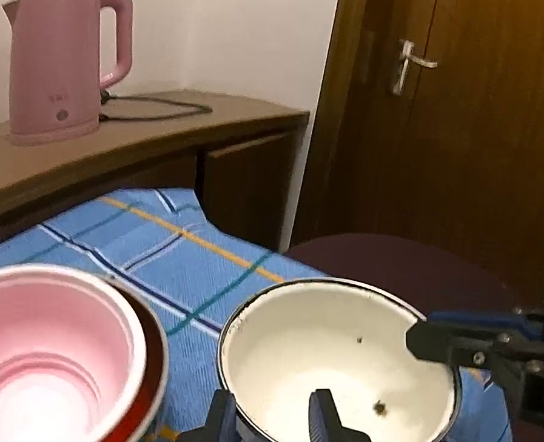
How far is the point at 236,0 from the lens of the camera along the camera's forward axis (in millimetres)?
849

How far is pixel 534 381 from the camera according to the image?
0.288 ft

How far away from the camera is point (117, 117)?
57.1 cm

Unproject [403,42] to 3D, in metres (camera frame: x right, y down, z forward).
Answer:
(0.336, -0.488, 0.863)

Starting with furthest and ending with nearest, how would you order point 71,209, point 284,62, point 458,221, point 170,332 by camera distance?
point 458,221, point 284,62, point 71,209, point 170,332

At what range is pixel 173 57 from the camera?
941mm

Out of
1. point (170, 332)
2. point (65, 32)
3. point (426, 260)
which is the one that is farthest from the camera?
point (426, 260)

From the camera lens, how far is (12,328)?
6.27 inches

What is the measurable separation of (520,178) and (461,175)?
0.527 feet

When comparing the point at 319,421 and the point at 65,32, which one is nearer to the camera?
the point at 319,421

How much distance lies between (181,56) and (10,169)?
0.732 meters

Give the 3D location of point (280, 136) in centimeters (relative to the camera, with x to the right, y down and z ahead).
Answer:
(1.8, -18.3, 78.8)

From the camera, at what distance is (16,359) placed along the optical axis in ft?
0.521

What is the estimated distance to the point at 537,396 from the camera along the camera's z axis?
0.086 metres

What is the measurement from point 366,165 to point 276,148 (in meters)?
0.346

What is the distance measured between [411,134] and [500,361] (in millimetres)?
915

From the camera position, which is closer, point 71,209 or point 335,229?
point 71,209

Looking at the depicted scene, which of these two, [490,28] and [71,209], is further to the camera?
[490,28]

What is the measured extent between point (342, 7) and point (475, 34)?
0.343 meters

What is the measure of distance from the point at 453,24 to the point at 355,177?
0.520 m

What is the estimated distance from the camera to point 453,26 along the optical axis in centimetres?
77.3

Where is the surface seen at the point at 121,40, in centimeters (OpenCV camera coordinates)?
(-22.7, -29.5, 50.6)

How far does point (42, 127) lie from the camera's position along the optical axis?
1.418 feet
